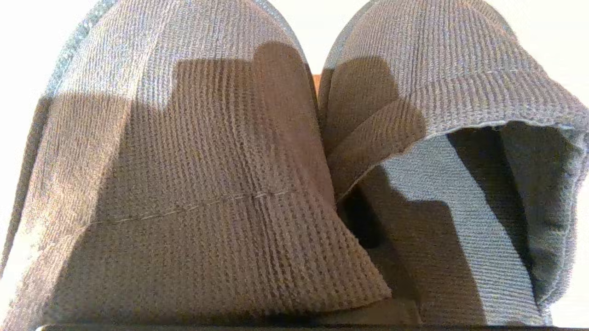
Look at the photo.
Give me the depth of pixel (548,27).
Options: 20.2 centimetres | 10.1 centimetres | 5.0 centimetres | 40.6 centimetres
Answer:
20.2 centimetres
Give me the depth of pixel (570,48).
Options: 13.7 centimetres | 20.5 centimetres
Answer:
20.5 centimetres
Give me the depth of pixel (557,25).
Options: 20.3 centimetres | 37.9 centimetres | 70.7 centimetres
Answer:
20.3 centimetres
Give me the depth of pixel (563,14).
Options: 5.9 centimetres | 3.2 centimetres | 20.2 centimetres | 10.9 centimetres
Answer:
20.2 centimetres
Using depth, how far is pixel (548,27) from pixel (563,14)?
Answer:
1.3 centimetres
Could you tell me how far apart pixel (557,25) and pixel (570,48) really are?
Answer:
1.8 centimetres
